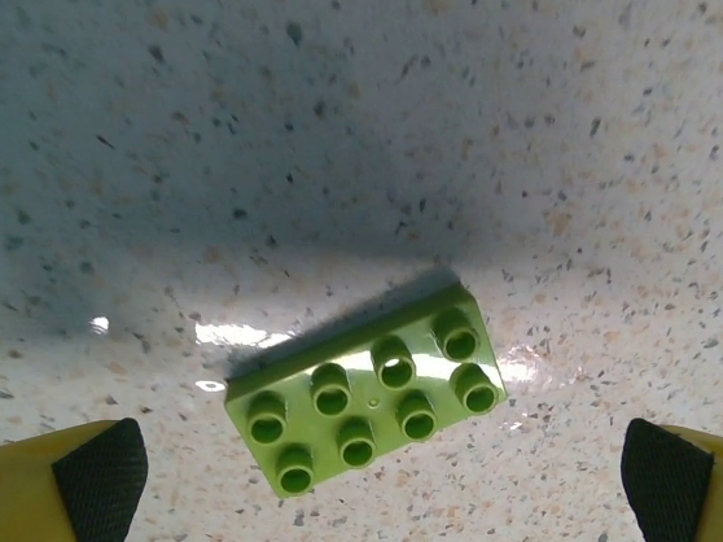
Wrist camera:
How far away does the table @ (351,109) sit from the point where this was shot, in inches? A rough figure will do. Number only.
4

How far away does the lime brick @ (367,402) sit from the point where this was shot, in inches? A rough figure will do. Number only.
5

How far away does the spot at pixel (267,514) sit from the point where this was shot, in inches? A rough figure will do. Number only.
5

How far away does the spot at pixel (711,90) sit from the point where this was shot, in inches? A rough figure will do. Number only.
5

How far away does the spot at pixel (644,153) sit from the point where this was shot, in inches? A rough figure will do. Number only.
5

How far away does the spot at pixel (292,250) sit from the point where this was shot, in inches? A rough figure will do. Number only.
5

